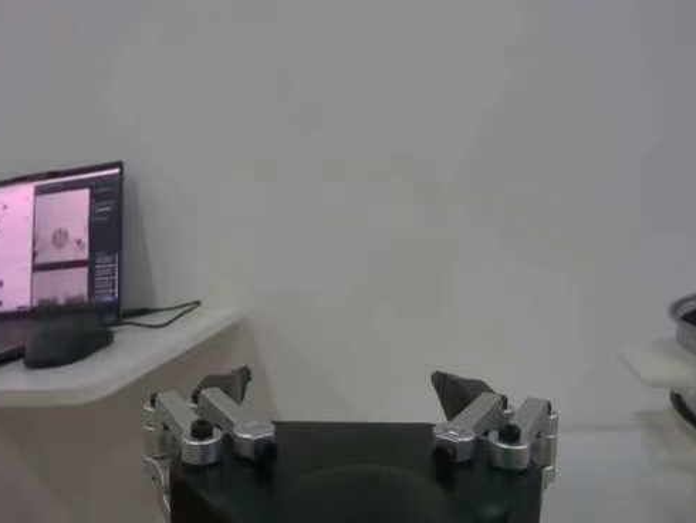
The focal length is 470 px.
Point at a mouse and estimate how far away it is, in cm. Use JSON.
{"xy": [58, 346], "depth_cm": 49.5}
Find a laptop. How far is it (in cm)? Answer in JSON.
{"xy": [33, 250], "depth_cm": 78.3}
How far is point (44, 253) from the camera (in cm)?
77.6
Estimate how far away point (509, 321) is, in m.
0.65
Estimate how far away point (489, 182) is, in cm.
63.8
